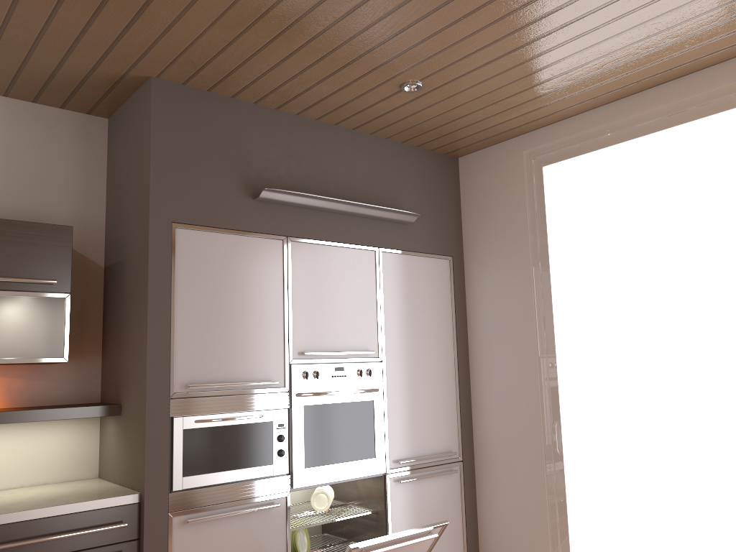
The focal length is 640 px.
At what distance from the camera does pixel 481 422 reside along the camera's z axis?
12.5ft

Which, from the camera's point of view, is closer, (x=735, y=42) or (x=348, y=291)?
(x=735, y=42)

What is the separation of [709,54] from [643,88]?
0.36m

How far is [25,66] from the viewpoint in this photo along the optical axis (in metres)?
2.71

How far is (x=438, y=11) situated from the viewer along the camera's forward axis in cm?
239

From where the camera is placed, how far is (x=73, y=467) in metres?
2.98

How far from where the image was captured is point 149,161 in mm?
2785

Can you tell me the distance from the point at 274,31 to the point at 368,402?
1887mm

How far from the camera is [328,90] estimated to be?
120 inches

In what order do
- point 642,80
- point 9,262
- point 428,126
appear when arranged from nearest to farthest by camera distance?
point 9,262 < point 642,80 < point 428,126

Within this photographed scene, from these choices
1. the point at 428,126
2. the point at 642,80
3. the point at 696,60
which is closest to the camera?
the point at 696,60

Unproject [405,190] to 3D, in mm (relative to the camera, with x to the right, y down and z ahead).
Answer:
(218, -502, 3753)

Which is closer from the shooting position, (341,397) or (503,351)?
(341,397)

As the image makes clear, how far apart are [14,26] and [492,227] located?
2.62m

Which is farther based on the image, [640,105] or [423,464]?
[423,464]

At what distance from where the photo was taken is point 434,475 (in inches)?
141

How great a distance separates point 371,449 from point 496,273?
1.27 meters

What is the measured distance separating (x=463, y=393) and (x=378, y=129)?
164cm

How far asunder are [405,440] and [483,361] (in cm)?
70

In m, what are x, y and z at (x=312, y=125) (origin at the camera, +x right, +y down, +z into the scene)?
(-0.30, -0.80, 3.38)

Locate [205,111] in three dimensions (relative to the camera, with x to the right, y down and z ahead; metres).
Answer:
(-0.76, -0.77, 2.99)

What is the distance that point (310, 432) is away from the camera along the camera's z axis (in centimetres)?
313

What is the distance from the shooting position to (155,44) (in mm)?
2567
